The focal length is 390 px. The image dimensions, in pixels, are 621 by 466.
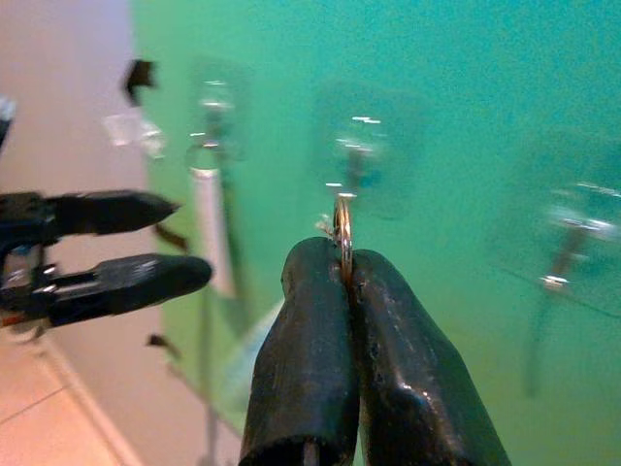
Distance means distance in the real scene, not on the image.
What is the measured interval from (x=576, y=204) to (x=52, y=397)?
108.2 centimetres

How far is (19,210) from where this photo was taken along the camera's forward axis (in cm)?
20.4

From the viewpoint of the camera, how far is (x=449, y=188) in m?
0.159

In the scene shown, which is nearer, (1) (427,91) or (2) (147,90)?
(1) (427,91)

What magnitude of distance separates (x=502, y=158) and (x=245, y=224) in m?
0.153

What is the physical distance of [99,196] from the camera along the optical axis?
0.746ft

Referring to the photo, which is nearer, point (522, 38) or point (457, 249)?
point (522, 38)

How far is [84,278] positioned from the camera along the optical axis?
182mm

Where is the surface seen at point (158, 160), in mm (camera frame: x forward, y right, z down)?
(287, -112, -49)

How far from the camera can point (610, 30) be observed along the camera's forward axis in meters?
0.115

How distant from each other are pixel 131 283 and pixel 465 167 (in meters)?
0.158

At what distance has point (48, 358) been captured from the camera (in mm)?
802

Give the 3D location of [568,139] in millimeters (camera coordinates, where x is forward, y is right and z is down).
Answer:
(127, 85, -29)

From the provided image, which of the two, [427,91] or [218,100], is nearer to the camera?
[427,91]

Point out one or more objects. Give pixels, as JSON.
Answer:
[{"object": "thin key ring", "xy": [342, 228]}]

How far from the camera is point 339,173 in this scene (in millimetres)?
192

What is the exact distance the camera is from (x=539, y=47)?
0.126 metres

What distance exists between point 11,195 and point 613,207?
27.6cm
